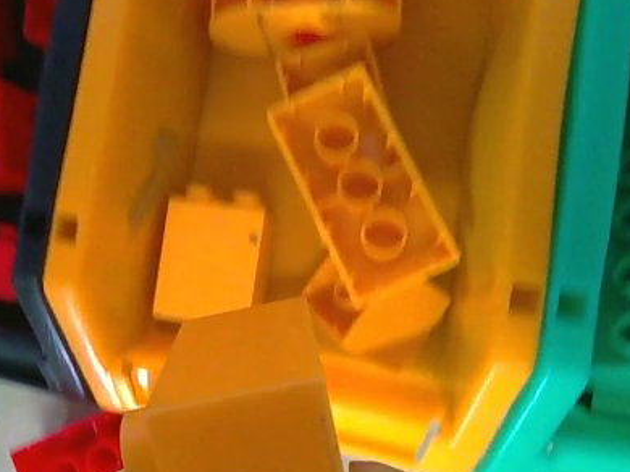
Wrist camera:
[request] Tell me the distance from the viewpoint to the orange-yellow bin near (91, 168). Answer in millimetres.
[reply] 159
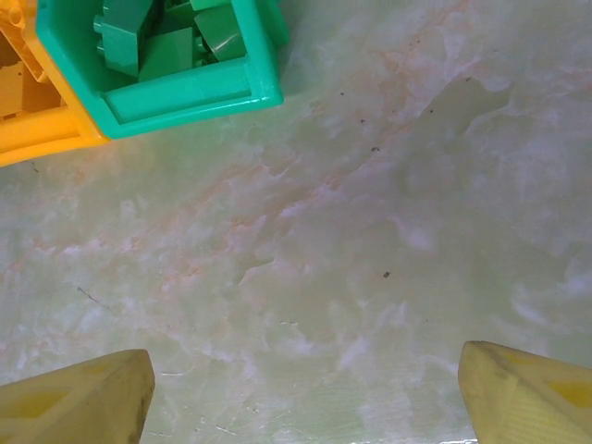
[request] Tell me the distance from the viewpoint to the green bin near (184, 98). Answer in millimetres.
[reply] 206
